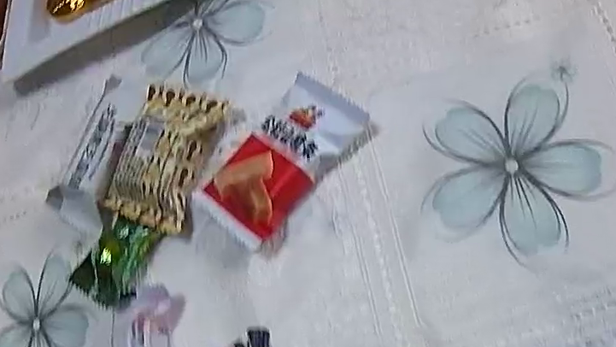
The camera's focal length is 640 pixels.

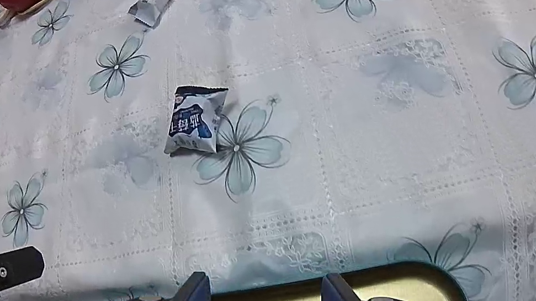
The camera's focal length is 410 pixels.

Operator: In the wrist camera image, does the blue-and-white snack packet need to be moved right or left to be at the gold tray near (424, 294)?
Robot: Right.
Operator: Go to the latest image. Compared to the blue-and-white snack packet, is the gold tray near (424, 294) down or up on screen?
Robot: Down.
